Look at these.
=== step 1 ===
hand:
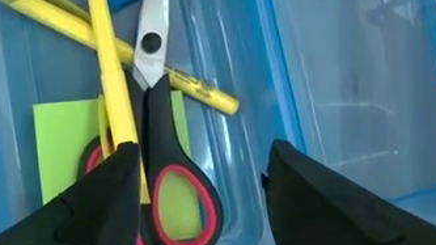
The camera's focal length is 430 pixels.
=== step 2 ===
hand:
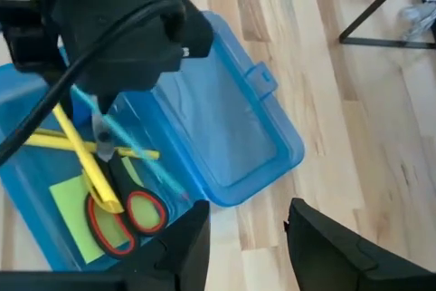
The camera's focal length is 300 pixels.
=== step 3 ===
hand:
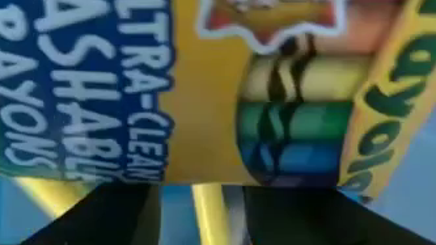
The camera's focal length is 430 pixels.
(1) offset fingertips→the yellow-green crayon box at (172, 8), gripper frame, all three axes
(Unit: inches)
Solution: From the current fingertip position, the yellow-green crayon box at (172, 8) is reached by moving 0.4 inches left, 1.8 inches up and 1.7 inches back.
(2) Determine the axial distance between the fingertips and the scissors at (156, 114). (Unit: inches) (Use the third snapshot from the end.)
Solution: Along the tool axis, the scissors at (156, 114) sits beyond the tool tip by 3.6 inches.
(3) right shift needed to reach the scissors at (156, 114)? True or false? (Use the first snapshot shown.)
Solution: False.
